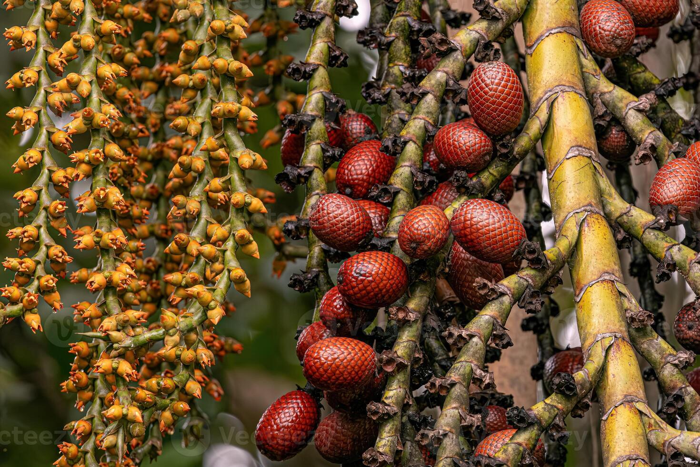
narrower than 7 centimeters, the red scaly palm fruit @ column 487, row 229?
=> Yes
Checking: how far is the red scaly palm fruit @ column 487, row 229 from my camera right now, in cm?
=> The red scaly palm fruit @ column 487, row 229 sits about 77.3 centimeters away.
